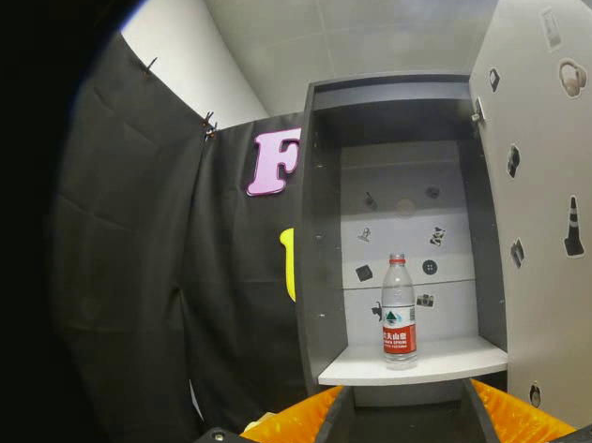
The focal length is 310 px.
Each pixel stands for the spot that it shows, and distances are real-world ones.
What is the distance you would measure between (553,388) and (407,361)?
26.3 cm

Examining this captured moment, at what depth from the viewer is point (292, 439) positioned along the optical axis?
91 mm

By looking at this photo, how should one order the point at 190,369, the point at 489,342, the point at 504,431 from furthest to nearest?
the point at 190,369
the point at 489,342
the point at 504,431

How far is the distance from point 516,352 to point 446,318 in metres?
0.314

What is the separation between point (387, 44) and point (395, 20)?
0.961 feet

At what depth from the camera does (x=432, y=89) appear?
50.9 centimetres

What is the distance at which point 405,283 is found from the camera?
1.545ft

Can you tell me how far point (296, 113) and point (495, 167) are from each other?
1.100 m

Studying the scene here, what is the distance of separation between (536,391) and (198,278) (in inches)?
45.04

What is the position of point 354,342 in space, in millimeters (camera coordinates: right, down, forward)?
(128, 345, 684)

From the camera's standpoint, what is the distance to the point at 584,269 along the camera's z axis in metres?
0.176

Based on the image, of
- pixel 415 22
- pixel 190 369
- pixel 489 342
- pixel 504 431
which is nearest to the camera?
pixel 504 431

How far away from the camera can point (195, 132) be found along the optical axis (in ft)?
4.961

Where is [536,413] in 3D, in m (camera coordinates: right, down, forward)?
(0.092, 0.097, 0.069)

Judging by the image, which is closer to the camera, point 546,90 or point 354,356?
point 546,90

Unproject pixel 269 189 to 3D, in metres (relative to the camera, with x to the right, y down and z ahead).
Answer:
(-0.110, -0.143, 1.194)

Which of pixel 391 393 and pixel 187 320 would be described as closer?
pixel 391 393

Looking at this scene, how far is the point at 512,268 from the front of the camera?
0.351m

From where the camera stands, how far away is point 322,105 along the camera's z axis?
58.6cm

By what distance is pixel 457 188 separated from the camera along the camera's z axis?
70.9 centimetres

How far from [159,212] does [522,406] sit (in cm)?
134.3

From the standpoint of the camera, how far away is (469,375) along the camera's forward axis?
0.353 metres

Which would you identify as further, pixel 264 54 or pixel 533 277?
pixel 264 54
